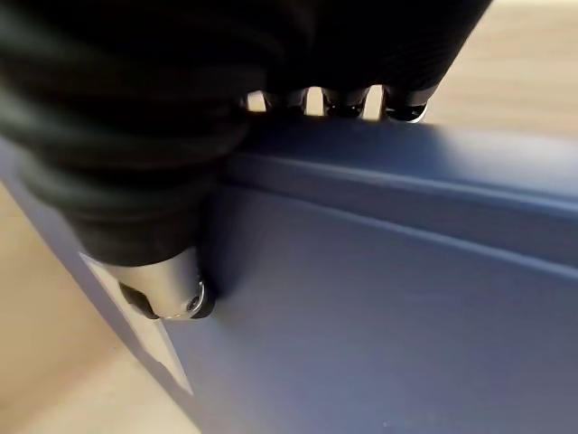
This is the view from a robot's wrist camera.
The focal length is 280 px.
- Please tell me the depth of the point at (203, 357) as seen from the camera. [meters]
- The estimated depth of the point at (203, 357) from the camera is 0.146 m.
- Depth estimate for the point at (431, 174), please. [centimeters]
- Along the camera's viewing axis, the point at (431, 174) is 4.9 cm out.
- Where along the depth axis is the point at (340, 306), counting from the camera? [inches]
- Measured from the camera, the point at (340, 306) is 3.0 in away.
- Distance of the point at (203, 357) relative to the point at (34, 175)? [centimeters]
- Measured point to point, the point at (34, 175) and the point at (203, 357) are 11.6 cm apart.
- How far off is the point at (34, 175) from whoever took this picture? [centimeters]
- Relative to the camera, the point at (34, 175) sits at a depth of 6.1 cm.
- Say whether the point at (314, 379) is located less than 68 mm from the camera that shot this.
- no
